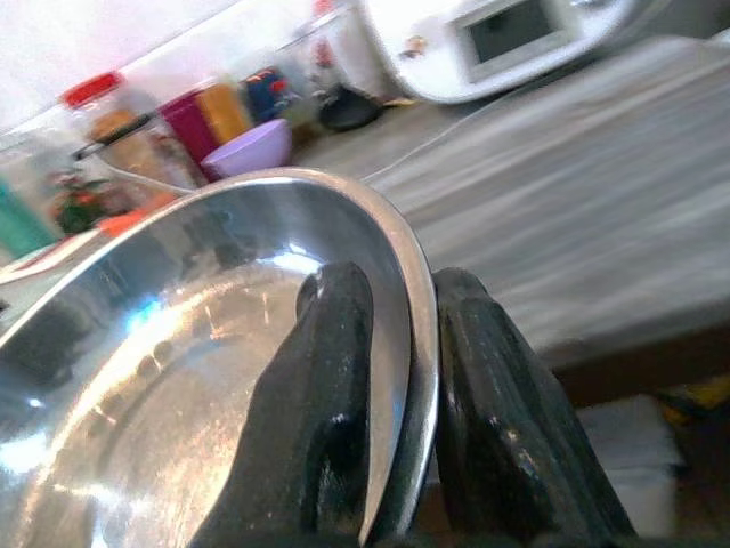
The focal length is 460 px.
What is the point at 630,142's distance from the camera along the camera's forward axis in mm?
311

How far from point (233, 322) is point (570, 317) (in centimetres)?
13.9

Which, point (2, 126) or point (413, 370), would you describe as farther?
point (2, 126)

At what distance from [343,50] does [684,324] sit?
0.679m

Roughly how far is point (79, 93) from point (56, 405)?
0.789 meters

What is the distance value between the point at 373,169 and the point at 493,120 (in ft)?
0.440

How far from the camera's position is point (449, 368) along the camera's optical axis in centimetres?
7.3

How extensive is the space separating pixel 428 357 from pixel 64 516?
0.466ft

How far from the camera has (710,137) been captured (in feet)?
0.897

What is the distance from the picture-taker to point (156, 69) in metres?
0.836

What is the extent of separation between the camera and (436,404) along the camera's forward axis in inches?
2.78

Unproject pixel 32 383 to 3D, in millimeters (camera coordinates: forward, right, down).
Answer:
(165, -120, 41)

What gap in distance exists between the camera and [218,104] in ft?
2.542

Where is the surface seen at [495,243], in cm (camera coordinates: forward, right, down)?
(27.5, 7.6, -1.4)

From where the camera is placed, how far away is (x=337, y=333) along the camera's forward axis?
7.2 centimetres

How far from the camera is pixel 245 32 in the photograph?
2.613 feet

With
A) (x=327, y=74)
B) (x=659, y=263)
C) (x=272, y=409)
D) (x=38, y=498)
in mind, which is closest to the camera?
(x=272, y=409)

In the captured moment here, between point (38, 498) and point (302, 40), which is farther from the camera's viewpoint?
point (302, 40)

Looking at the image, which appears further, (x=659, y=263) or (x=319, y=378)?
(x=659, y=263)

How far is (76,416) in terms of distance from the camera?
16.8 centimetres

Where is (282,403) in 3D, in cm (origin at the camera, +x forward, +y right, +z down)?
(6.3, -1.2, 1.8)

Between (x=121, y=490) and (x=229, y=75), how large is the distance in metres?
0.788

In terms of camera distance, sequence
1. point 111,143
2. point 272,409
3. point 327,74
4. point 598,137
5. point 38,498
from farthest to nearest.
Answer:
point 327,74, point 111,143, point 598,137, point 38,498, point 272,409
